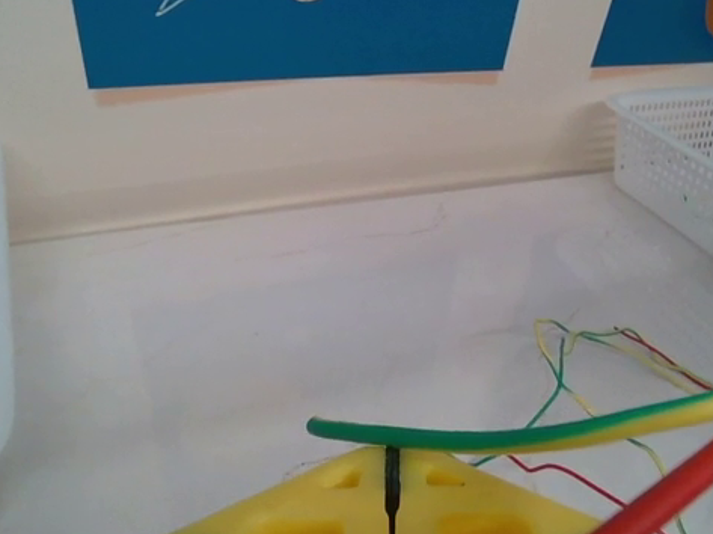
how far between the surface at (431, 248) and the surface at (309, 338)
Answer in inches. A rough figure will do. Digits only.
7
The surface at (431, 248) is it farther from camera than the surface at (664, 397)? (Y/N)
Y.
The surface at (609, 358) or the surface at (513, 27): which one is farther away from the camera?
surface at (513, 27)
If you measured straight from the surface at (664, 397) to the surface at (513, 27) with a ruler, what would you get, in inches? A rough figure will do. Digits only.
16
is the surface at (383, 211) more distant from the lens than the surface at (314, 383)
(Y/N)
Y.
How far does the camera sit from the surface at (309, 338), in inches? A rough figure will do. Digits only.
18
